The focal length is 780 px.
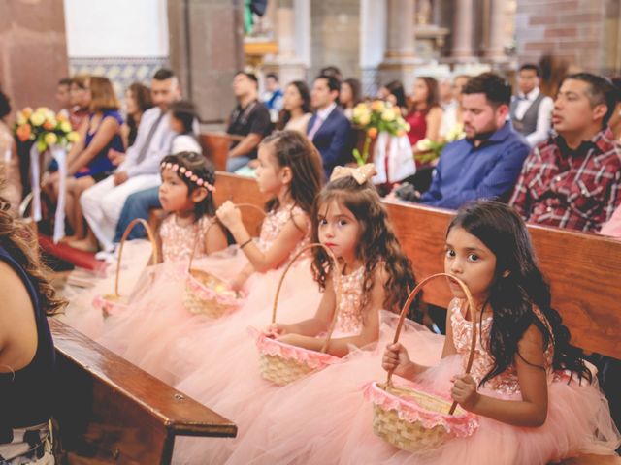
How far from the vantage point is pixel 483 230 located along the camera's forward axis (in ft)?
7.36

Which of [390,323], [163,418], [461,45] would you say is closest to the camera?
[163,418]

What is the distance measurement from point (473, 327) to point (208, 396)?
1314 millimetres

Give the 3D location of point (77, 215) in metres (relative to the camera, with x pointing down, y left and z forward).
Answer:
(-0.15, 2.01, 6.68)

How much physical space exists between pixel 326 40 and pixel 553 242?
13.5 metres

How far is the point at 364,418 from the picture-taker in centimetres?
238

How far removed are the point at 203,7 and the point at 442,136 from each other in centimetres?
275

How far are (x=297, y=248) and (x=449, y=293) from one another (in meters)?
0.76

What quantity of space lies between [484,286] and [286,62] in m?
13.4

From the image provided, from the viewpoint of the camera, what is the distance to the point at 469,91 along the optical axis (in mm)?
4293

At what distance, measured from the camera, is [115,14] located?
777 centimetres

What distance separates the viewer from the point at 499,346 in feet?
7.20

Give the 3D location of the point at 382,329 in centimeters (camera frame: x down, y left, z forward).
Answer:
(35, -26, 278)

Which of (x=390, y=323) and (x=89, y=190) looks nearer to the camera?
(x=390, y=323)

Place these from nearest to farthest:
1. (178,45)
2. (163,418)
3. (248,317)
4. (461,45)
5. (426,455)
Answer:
(163,418) < (426,455) < (248,317) < (178,45) < (461,45)

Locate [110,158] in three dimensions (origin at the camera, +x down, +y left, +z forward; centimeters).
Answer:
(-66, 179, 691)

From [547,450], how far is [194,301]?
1.67 meters

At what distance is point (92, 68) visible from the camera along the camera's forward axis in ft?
25.6

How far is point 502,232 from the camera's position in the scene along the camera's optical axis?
7.35 feet

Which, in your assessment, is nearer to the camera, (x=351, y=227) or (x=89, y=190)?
(x=351, y=227)

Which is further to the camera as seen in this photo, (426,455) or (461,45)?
(461,45)

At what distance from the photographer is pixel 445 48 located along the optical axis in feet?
63.0

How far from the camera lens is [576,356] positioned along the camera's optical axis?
237 cm
